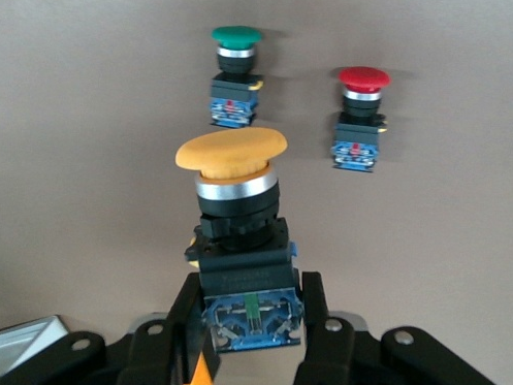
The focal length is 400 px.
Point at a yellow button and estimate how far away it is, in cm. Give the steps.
Position in the image: (228, 155)
Edge pixels: (177, 162), (286, 147)
Size in pixels = sqrt((286 - 177)^2 + (162 - 147)^2) = 110 px
Real size ≈ 4.1 cm
Depth = focal length * real size / size in pixels = 400 * 4.1 / 110 = 14.9 cm
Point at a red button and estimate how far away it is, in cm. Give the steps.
Position in the image: (361, 78)
Edge pixels: (340, 79), (389, 79)
Size in pixels = 389 - 340 = 49 px
Real size ≈ 3.8 cm
Depth = focal length * real size / size in pixels = 400 * 3.8 / 49 = 31.0 cm
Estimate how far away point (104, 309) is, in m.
0.492
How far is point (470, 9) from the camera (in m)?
0.287
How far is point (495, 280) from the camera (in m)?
0.365
